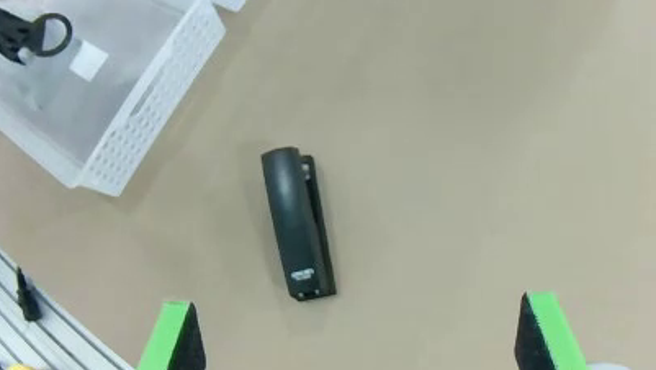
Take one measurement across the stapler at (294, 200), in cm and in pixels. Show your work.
Real size ≈ 11.6 cm
Edge pixels: (285, 148), (311, 298)
Size in pixels = √((311 - 285)² + (298 - 148)²) = 152 px
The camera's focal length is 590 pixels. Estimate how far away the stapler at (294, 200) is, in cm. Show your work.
Distance = focal length · real size / size in pixels = 590 · 11.6 / 152 = 45.0 cm
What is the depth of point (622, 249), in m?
0.422
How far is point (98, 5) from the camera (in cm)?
62.0
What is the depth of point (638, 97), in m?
0.461
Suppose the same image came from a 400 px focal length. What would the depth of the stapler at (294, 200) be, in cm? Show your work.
Distance = focal length · real size / size in pixels = 400 · 11.6 / 152 = 30.5 cm
